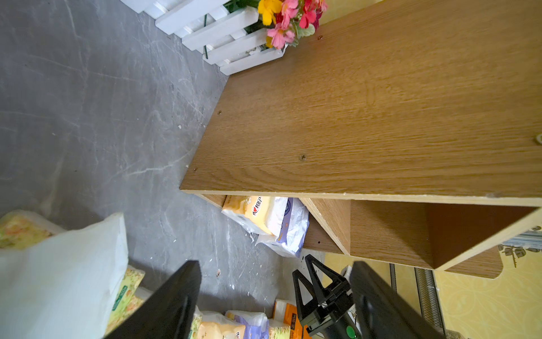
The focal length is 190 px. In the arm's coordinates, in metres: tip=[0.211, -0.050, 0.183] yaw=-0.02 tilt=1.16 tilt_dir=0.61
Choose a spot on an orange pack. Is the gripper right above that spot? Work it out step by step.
Orange pack: at (284, 312)
Spot straight below the gripper: (106, 231)
Gap right in the picture: about 0.334 m
Gap up in the picture: about -0.229 m
Picture right, in the arm's axes = (cos(yaw), sin(yaw)) = (cos(-0.02), sin(-0.02)) = (1.000, -0.020)
Picture up, in the arm's axes = (-sin(yaw), cos(yaw)) = (0.020, 1.000)
Move = gap right * picture right + gap up * picture up = 0.334 * (1.000, -0.020) + (-0.229) * (0.020, 1.000) = (0.329, -0.236) m
Target = tip + move = (0.211, -0.050) + (0.329, -0.236) = (0.540, -0.286) m
Distance to move = sqrt(0.329^2 + (-0.236)^2) = 0.405 m
Lined up (within 0.02 m)? 0.405 >= 0.02, so no
